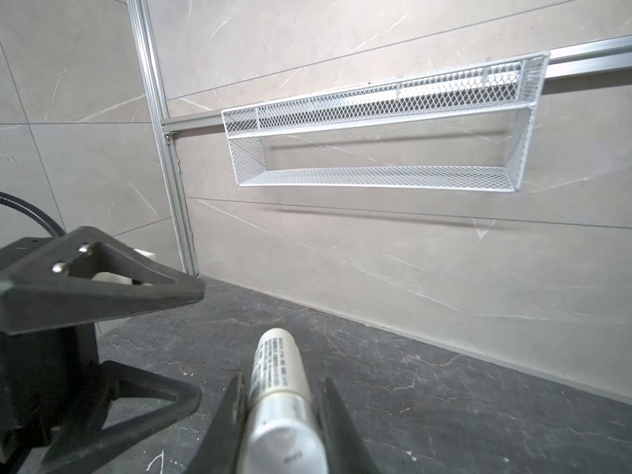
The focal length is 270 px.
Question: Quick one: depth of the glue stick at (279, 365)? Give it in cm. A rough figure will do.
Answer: About 9 centimeters

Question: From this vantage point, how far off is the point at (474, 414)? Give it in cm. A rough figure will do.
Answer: About 40 centimeters

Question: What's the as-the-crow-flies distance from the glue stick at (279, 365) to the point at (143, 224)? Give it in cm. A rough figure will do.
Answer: About 77 centimeters

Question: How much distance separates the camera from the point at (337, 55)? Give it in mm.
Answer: About 477 millimeters

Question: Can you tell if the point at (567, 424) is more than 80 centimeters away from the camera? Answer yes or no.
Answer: No

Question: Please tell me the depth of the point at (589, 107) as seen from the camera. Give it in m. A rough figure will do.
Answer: About 0.38 meters

